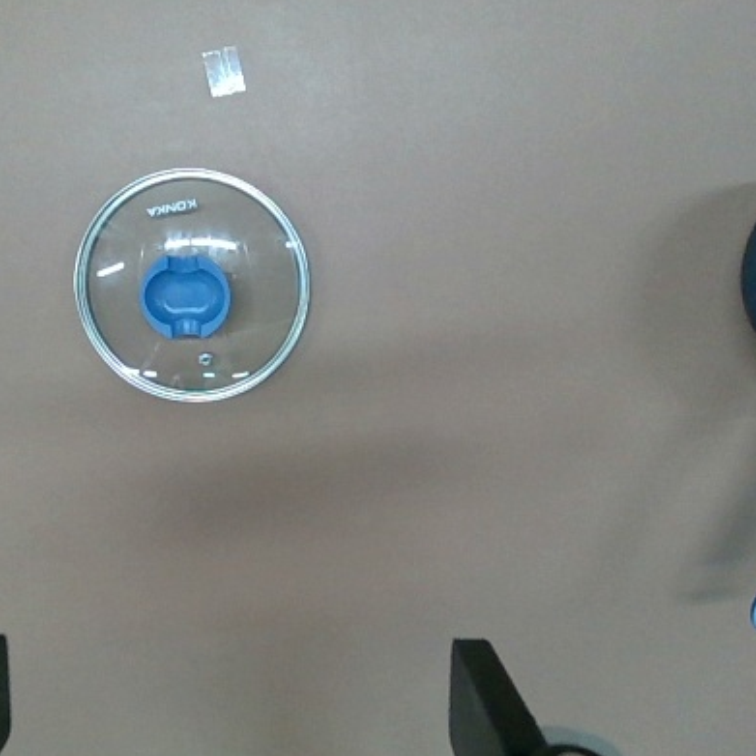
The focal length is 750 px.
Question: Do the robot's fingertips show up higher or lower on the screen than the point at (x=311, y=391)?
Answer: Lower.

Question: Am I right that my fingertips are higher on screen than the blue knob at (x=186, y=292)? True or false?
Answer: False.

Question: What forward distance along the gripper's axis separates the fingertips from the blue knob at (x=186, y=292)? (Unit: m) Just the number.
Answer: 0.350

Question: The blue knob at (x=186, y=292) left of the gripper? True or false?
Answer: True.

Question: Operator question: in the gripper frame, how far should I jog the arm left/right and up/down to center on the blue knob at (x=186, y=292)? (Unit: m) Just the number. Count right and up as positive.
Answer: -0.054, 0.084

